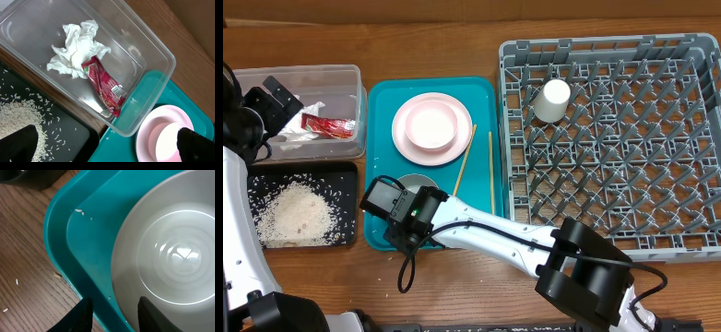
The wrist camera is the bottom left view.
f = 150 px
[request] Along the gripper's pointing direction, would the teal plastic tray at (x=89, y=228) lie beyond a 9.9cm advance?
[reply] nope
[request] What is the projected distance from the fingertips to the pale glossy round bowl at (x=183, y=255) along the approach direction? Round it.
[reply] 4cm
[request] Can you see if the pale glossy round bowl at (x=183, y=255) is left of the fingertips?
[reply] nope
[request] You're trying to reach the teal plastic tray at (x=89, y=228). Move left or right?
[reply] left
